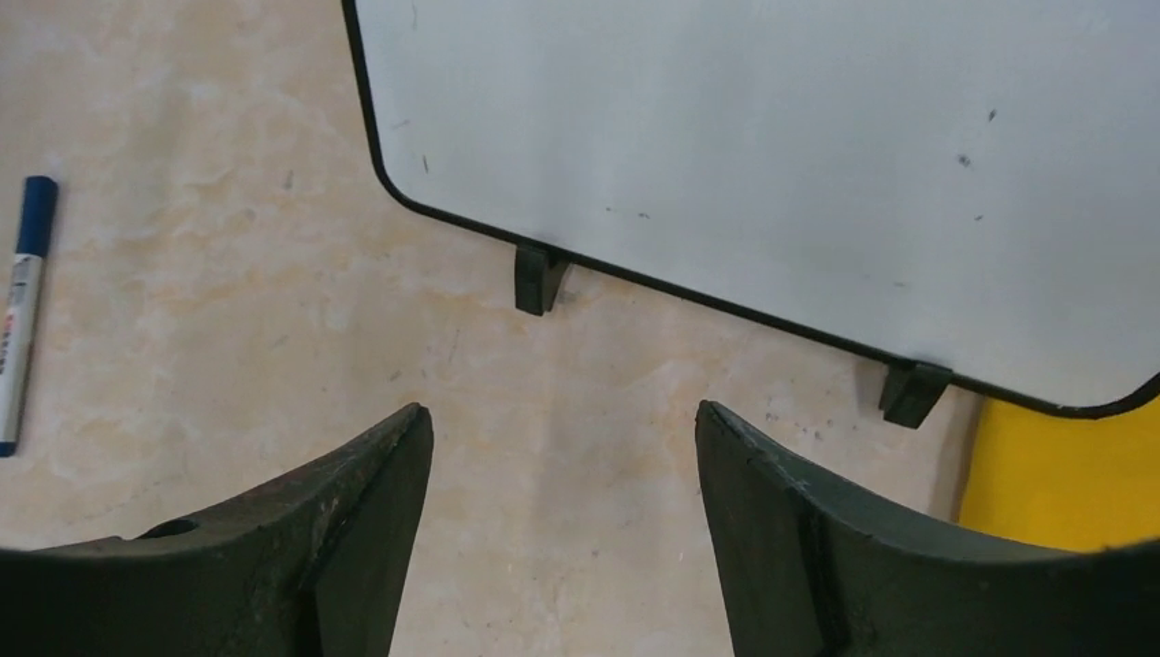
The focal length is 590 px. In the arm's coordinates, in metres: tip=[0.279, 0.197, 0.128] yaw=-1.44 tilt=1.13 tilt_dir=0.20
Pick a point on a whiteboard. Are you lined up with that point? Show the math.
Whiteboard: at (867, 167)
Spot straight below the gripper: (602, 444)
Gap right in the picture ~ 0.087 m
Gap up in the picture ~ 0.074 m
Picture right, in the arm's axes = (cos(yaw), sin(yaw)) = (cos(-1.44), sin(-1.44)) = (0.130, -0.991)
Picture up, in the arm's axes = (-sin(yaw), cos(yaw)) = (0.991, 0.130)
Move = gap right * picture right + gap up * picture up = 0.087 * (0.130, -0.991) + 0.074 * (0.991, 0.130) = (0.085, -0.077) m
Target = tip + move = (0.279, 0.197) + (0.085, -0.077) = (0.364, 0.120) m
Length of the move = sqrt(0.085**2 + (-0.077)**2) = 0.115 m
Lined up (within 0.02 m)? 0.115 >= 0.02, so no
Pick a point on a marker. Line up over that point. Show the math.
Marker: at (37, 211)
Spot straight below the gripper: (602, 444)
Gap right in the picture ~ -0.288 m
Gap up in the picture ~ 0.114 m
Picture right, in the arm's axes = (cos(yaw), sin(yaw)) = (cos(-1.44), sin(-1.44)) = (0.130, -0.991)
Picture up, in the arm's axes = (-sin(yaw), cos(yaw)) = (0.991, 0.130)
Move = gap right * picture right + gap up * picture up = -0.288 * (0.130, -0.991) + 0.114 * (0.991, 0.130) = (0.076, 0.300) m
Target = tip + move = (0.279, 0.197) + (0.076, 0.300) = (0.355, 0.497) m
Length of the move = sqrt(0.076**2 + 0.300**2) = 0.309 m
Lined up already (within 0.02 m)? 0.309 >= 0.02, so no
